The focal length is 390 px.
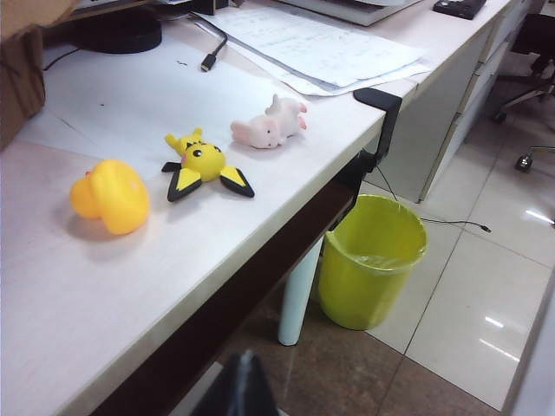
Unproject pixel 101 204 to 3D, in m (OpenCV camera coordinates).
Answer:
(-0.110, -0.002, 0.238)

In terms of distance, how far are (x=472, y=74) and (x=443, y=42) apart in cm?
71.0

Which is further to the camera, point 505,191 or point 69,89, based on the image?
point 505,191

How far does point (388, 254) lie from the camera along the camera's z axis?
107.4 cm

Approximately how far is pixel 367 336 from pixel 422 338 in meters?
0.158

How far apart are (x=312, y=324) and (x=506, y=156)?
54.27 inches

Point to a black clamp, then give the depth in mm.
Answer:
(381,100), 447 mm

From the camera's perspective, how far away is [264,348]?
3.326ft

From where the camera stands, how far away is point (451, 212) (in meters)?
1.521

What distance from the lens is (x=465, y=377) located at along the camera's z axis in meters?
1.013

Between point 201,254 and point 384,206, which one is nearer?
point 201,254

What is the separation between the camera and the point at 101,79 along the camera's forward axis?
425 millimetres

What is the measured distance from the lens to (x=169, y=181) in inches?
12.05

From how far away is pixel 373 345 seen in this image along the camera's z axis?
1049 millimetres

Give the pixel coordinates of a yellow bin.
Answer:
[373, 261]

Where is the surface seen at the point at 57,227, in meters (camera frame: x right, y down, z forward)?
(-0.149, 0.012, 0.260)

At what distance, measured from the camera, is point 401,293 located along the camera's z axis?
1.200 meters

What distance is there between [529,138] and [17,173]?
2289mm

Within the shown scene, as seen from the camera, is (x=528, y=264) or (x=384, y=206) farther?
(x=528, y=264)
